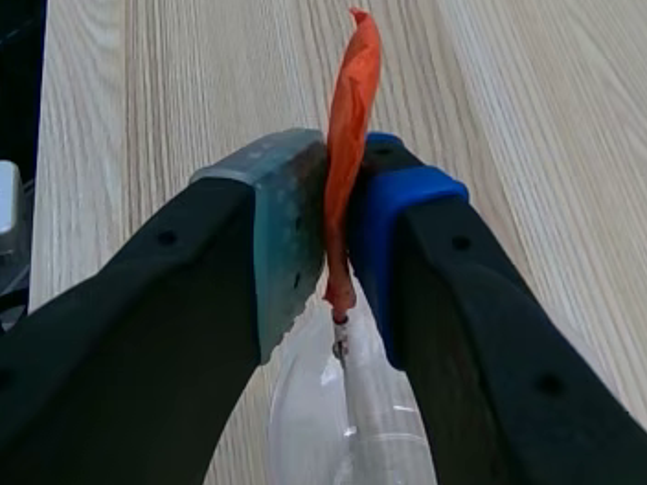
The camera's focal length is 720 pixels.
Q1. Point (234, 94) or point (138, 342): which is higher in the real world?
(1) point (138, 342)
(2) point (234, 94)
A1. 1

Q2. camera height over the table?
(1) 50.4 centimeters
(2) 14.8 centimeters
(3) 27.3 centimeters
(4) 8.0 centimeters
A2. 3

